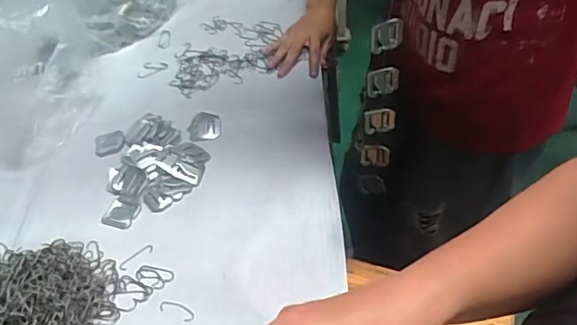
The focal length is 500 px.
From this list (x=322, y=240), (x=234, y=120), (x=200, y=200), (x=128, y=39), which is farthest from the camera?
(x=128, y=39)

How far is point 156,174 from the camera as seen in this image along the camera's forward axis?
0.637m

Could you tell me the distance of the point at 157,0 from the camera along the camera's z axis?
2.971 feet

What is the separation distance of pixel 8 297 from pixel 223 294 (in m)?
0.206

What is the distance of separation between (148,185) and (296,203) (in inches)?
7.54

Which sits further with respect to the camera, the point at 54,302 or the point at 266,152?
the point at 266,152

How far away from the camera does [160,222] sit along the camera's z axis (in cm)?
59.6

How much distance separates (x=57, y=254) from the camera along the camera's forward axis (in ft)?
1.670

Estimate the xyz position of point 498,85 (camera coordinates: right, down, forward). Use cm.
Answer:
(28.2, -10.4, 66.8)

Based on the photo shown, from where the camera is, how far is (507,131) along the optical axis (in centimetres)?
70.8

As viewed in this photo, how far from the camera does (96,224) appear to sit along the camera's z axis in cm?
60.4

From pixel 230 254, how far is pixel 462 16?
40.8 centimetres

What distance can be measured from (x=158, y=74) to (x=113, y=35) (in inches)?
5.04

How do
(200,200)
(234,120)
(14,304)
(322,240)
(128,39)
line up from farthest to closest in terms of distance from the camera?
1. (128,39)
2. (234,120)
3. (200,200)
4. (322,240)
5. (14,304)

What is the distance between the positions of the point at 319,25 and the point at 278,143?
236mm

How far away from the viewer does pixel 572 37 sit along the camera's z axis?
624mm

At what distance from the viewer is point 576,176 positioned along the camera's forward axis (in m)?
0.345

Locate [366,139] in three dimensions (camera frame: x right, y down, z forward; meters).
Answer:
(0.112, -0.033, 0.713)

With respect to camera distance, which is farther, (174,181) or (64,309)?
(174,181)

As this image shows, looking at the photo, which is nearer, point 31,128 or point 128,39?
point 31,128

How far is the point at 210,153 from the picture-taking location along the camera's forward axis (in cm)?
66.9

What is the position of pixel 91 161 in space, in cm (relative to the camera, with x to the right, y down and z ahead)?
(-27.0, -0.1, 68.0)

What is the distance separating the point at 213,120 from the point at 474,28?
368mm
